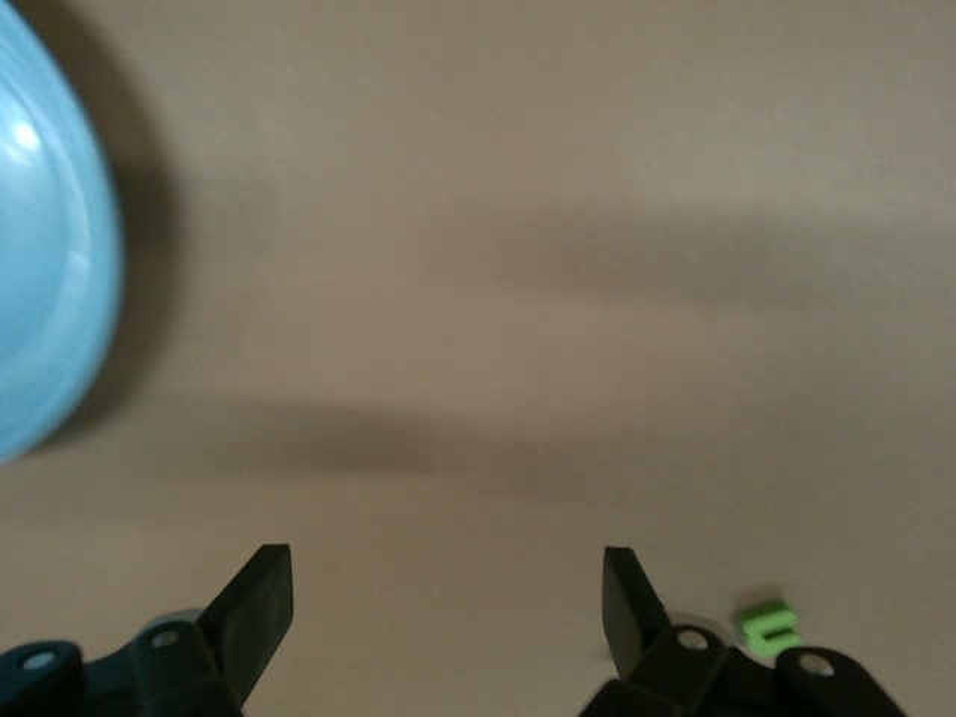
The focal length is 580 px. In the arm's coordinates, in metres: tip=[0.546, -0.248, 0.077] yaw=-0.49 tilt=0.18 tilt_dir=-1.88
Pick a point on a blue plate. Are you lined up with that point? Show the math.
Blue plate: at (61, 254)
Where the gripper would land: (451, 460)
Gap right in the picture ≈ -0.138 m
Gap up in the picture ≈ 0.089 m
Picture right, in the arm's axes = (cos(yaw), sin(yaw)) = (cos(-0.49), sin(-0.49)) = (0.882, -0.471)
Picture up, in the arm's axes = (-sin(yaw), cos(yaw)) = (0.471, 0.882)
Move = gap right × picture right + gap up × picture up = -0.138 × (0.882, -0.471) + 0.089 × (0.471, 0.882) = (-0.080, 0.143) m
Target = tip + move = (0.546, -0.248) + (-0.080, 0.143) = (0.466, -0.105) m
Length of the move = √((-0.080)² + 0.143²) = 0.164 m
Lined up (within 0.02 m)? 0.164 ≥ 0.02, so no
